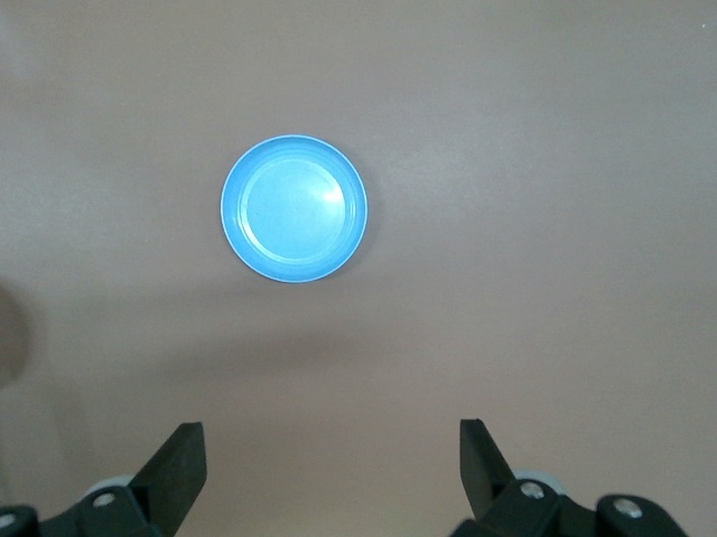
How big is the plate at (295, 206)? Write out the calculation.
Actual span ≈ 19.7 cm
Opposite edges: (294, 135), (294, 282)
Span in pixels = 282 - 135 = 147 px
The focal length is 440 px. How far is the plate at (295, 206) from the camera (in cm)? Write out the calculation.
Depth = focal length × actual span / span in pixels = 440 × 19.7 / 147 = 59.0 cm
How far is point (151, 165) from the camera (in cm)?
59.5
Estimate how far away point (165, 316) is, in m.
0.619
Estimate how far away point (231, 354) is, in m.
0.625
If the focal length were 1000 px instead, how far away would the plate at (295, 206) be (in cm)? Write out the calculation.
Depth = focal length × actual span / span in pixels = 1000 × 19.7 / 147 = 134.0 cm
